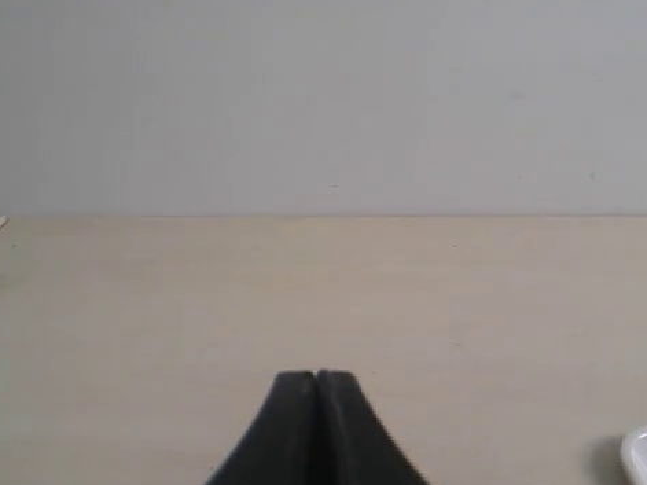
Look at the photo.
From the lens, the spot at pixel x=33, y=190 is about 69 cm away.
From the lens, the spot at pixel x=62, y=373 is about 48 cm away.
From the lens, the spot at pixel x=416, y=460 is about 39 cm away.
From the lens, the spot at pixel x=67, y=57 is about 62 cm away.
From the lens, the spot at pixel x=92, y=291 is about 57 cm away.
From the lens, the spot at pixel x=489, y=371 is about 46 cm away.
